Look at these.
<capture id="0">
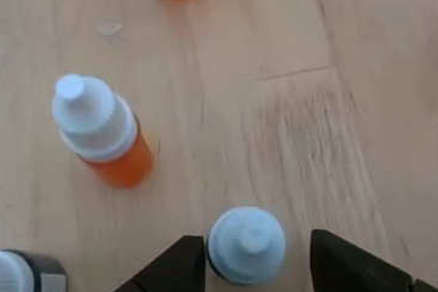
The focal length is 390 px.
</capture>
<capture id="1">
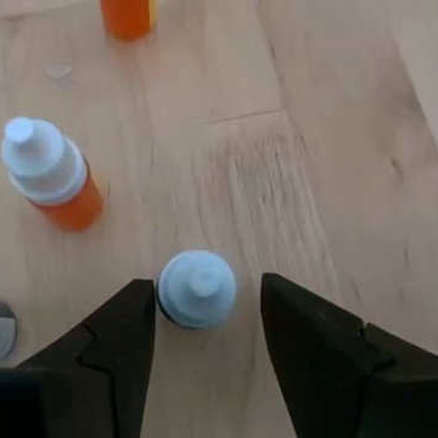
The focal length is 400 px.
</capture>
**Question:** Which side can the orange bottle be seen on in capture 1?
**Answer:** left

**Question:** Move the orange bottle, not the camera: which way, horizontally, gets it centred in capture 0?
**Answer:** right

